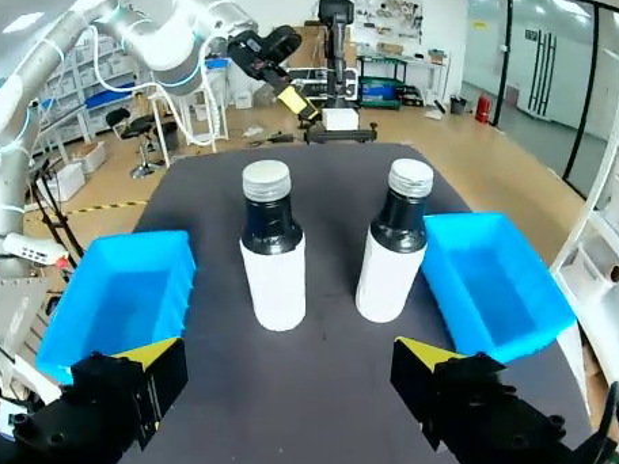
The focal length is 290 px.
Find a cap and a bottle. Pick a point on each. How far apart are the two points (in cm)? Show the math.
Cap: pixel (265, 177), depth ≈ 21.9 cm
Bottle: pixel (397, 234), depth ≈ 26.1 cm
Gap in the image plane ≈ 12.6 cm
Depth gap = 26.1 - 21.9 = 4.2 cm
Distance = sqrt(gap in the image plane^2 + depth gap^2) = sqrt(12.6^2 + 4.2^2) = 13.3 cm
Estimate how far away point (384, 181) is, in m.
0.61
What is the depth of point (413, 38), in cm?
339.9
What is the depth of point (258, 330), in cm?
33.8
